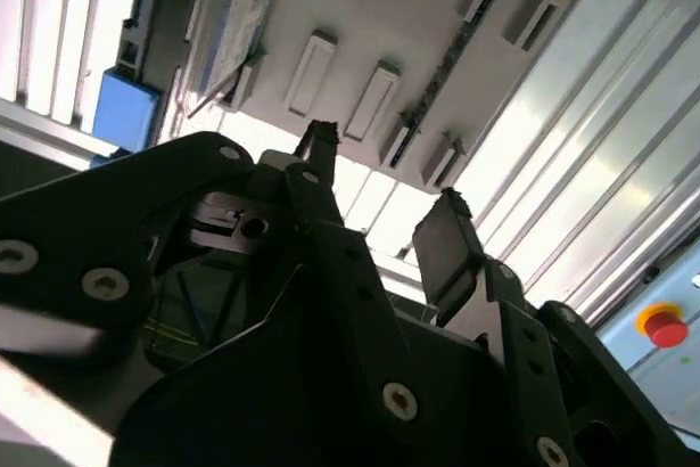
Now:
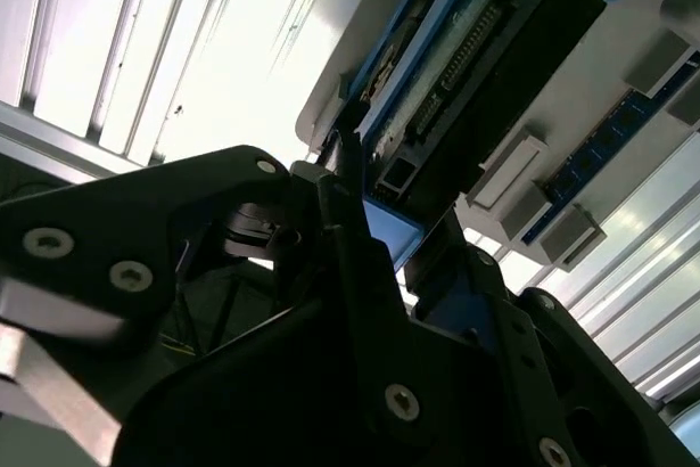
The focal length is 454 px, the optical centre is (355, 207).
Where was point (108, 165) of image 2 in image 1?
[36, 125]
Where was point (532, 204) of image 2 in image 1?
[396, 132]
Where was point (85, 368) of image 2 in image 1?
on the gripper
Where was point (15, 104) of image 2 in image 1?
out of view
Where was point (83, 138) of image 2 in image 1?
[13, 102]
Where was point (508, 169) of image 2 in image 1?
[369, 101]
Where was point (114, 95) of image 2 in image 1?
[32, 62]
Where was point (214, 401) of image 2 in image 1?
on the gripper
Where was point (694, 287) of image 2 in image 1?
[581, 210]
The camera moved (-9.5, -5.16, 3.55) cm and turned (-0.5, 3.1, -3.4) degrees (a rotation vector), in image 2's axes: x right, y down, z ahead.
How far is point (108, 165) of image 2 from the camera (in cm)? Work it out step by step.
Same point in image 1: (36, 125)
Lens distortion: small
With the camera's turn undone = (36, 125) rotated by (0.5, -3.1, 3.4) degrees = (3, 97)
Shift in x = 3 - 108 = -105 px
Pixels from centre = 3 - 355 = -352 px
Depth = (focal length * move right - pixels from centre * move ahead) / shift = (454 * (-9.5) - (-352) * 3.55) / (-105) = (-4313 - (-1249.6)) / (-105) = -3063.4 / (-105) = 29.2 cm
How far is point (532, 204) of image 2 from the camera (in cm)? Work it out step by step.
Same point in image 1: (396, 132)
Lens distortion: small
With the camera's turn undone = (396, 132) rotated by (0.5, -3.1, 3.4) degrees = (376, 130)
Shift in x = 376 - 532 = -156 px
Pixels from centre = 376 - 355 = 21 px
Depth = (focal length * move right - pixels from centre * move ahead) / shift = (454 * (-9.5) - 21 * 3.55) / (-156) = (-4313 - 74.55) / (-156) = -4387.55 / (-156) = 28.1 cm
